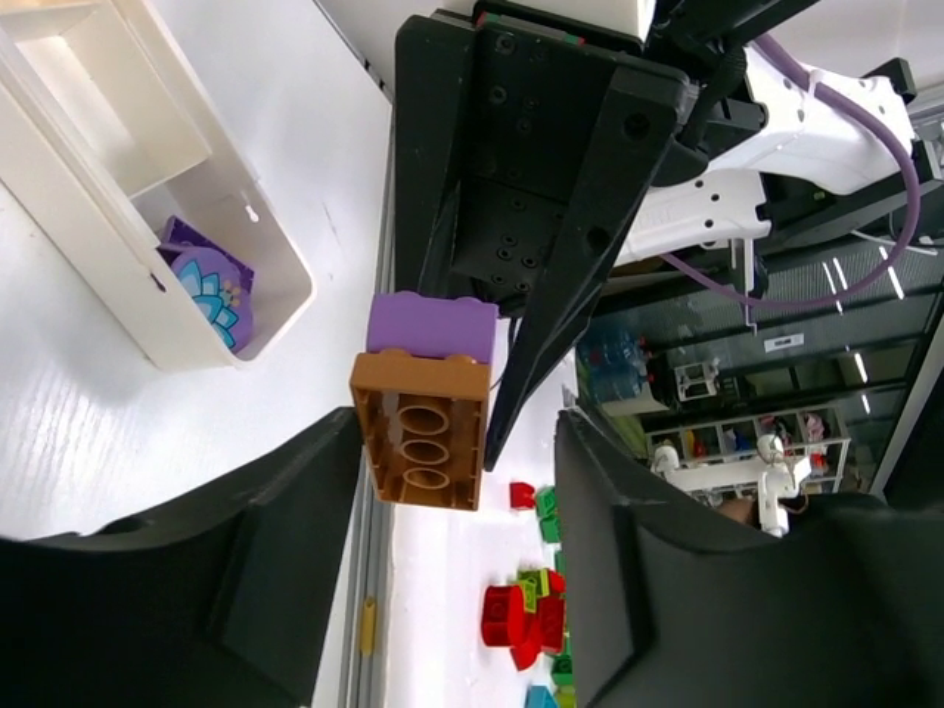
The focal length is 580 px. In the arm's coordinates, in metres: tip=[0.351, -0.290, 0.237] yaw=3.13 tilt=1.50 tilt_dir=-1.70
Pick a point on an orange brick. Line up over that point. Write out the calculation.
Orange brick: at (424, 428)
Going straight down, the gripper lands at: (442, 425)
Gap right in the image ~ -0.007 m
Gap up in the image ~ -0.004 m
Image right, in the arm's axes = (cos(yaw), sin(yaw)) = (cos(3.13), sin(3.13)) = (-1.000, 0.012)
Image up, in the arm's axes = (-sin(yaw), cos(yaw)) = (-0.012, -1.000)
Move = gap right * image right + gap up * image up = -0.007 * (-1.000, 0.012) + (-0.004) * (-0.012, -1.000) = (0.007, 0.004) m
Target = tip + move = (0.351, -0.290) + (0.007, 0.004) = (0.358, -0.286) m
Distance to move = sqrt(0.007**2 + 0.004**2) = 0.008 m
Lined up before the move (within 0.02 m)? 0.008 < 0.02, so yes
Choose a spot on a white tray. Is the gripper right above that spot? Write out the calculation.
White tray: at (185, 332)
Going straight down, the gripper lands at: (442, 425)
Gap right in the image ~ 0.026 m (measured parallel to the ground, though from here the point appears left of the landing spot)
Gap up in the image ~ 0.102 m
Image right, in the arm's axes = (cos(yaw), sin(yaw)) = (cos(3.13), sin(3.13)) = (-1.000, 0.012)
Image up, in the arm's axes = (-sin(yaw), cos(yaw)) = (-0.012, -1.000)
Move = gap right * image right + gap up * image up = 0.026 * (-1.000, 0.012) + 0.102 * (-0.012, -1.000) = (-0.027, -0.102) m
Target = tip + move = (0.351, -0.290) + (-0.027, -0.102) = (0.324, -0.392) m
Distance to move = sqrt((-0.027)**2 + (-0.102)**2) = 0.106 m
Lined up (within 0.02 m)? 0.106 >= 0.02, so no
